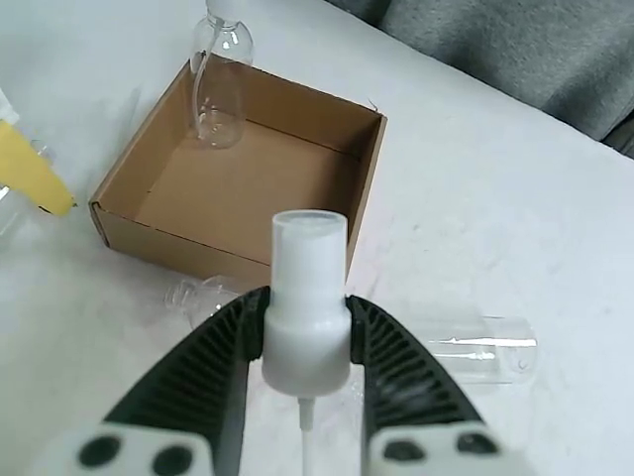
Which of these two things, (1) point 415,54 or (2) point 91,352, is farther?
(1) point 415,54

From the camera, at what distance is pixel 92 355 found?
0.862 feet

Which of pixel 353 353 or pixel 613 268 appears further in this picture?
pixel 613 268

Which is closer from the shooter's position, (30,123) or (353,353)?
(353,353)

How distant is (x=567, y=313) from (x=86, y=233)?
1.142 feet

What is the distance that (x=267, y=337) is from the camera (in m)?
0.12

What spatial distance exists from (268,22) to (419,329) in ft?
1.10

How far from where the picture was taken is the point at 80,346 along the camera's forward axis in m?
0.26

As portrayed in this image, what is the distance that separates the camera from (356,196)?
330 millimetres

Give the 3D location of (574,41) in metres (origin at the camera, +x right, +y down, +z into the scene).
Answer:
(0.225, -0.164, 0.387)

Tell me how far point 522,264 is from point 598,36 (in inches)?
8.02

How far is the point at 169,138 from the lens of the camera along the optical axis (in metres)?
0.33

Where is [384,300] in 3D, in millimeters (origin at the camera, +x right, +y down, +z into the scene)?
(51, 49, 316)

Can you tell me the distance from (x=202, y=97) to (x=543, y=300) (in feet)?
0.95

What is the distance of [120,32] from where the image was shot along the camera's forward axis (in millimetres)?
407

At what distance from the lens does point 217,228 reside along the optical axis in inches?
12.58

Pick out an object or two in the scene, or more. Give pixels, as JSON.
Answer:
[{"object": "box", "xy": [119, 213]}]

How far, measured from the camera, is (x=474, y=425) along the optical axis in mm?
82
